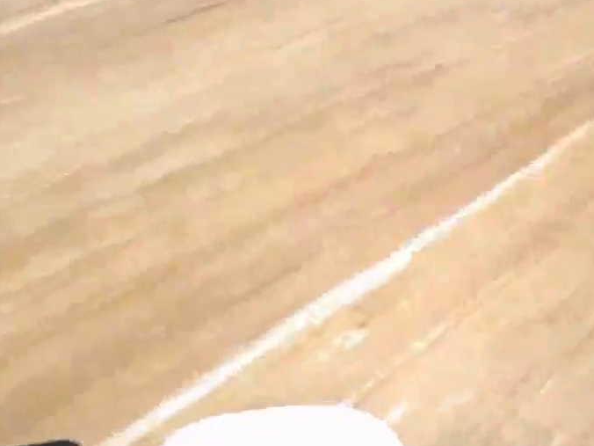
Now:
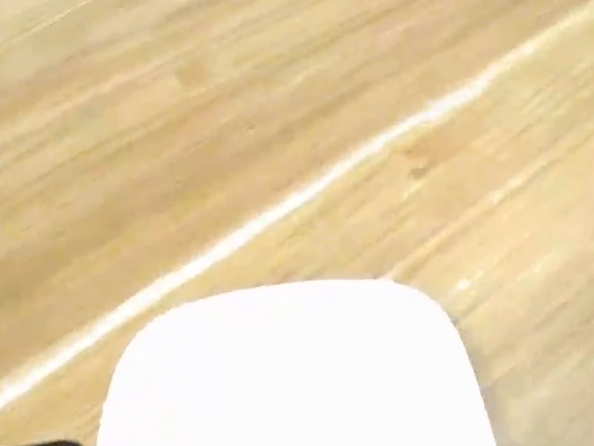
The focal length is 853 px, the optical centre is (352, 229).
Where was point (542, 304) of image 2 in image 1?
[455, 427]
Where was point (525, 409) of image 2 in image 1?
out of view
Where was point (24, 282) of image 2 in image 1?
[51, 402]
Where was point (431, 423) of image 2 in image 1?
out of view
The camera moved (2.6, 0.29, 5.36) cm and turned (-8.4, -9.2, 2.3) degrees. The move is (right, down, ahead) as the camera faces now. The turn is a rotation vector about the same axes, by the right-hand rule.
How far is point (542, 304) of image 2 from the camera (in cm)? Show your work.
In image 1: (455, 427)
Lens distortion: small
With the camera's turn undone = (455, 427) rotated by (8.4, 9.2, -2.3) degrees = (600, 296)
Parallax in x = 600 − 542 = 58 px
Pixels from centre = 600 − 352 = 248 px
Depth = (focal length × move right − pixels from centre × move ahead) / parallax = (853 × 2.6 − 248 × 5.36) / 58 = (2217.8 − 1329.28) / 58 = 888.52 / 58 = 15.3 cm
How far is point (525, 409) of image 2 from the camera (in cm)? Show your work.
In image 1: out of view, so can't triangulate
Depth ≈ 14.1 cm
